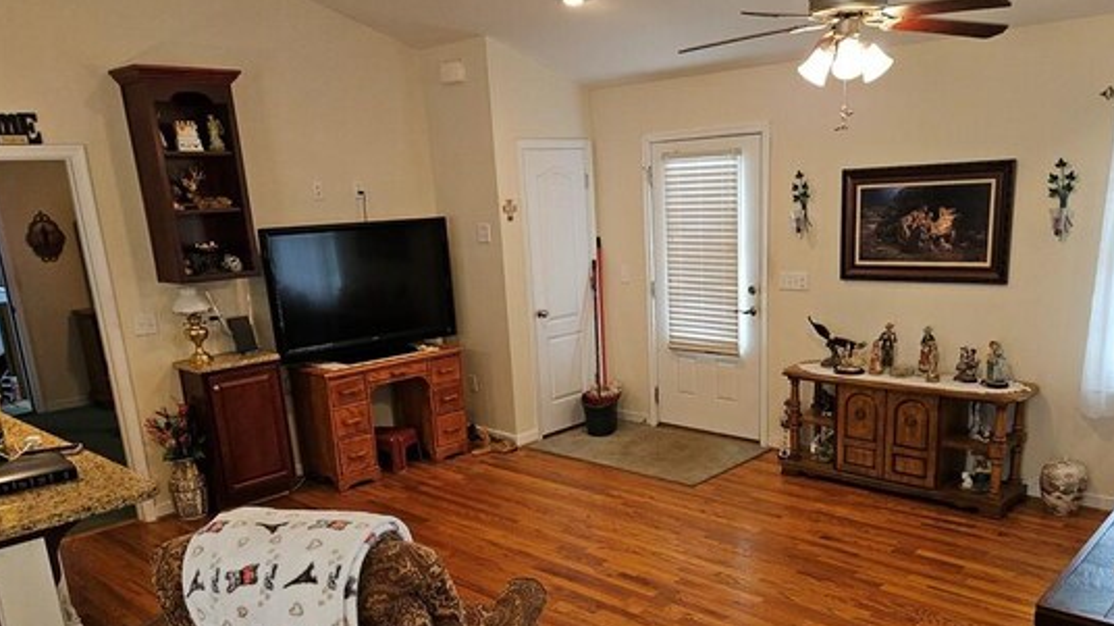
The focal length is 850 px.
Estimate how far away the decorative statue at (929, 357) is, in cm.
495.7
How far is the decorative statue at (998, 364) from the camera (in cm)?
475.4
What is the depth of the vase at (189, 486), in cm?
503.9
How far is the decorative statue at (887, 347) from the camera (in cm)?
514.8
